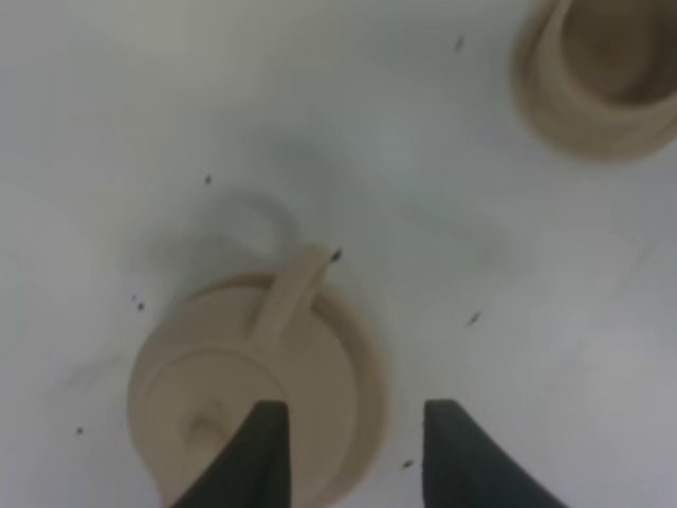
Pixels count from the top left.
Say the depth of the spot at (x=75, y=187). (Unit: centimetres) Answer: 30.2 centimetres.
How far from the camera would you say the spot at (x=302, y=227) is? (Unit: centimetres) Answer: 28.1 centimetres.
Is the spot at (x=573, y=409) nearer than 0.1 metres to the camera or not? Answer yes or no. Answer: No.
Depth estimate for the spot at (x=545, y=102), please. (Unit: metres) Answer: 0.259 metres.
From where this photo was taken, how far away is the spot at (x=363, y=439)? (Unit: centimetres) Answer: 28.1 centimetres.
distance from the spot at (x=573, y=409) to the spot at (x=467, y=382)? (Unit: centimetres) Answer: 4.3 centimetres.
